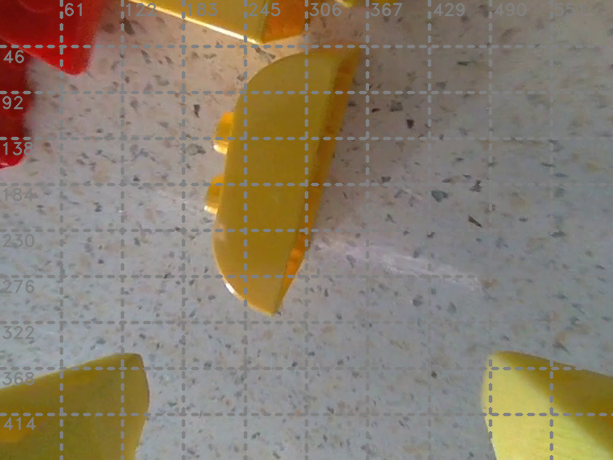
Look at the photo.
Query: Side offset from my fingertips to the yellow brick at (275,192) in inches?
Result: I'd say 0.3 in to the left.
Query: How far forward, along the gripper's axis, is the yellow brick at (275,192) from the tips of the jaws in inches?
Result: 0.9 in forward.
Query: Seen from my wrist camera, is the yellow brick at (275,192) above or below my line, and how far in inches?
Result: About 1.2 in up.
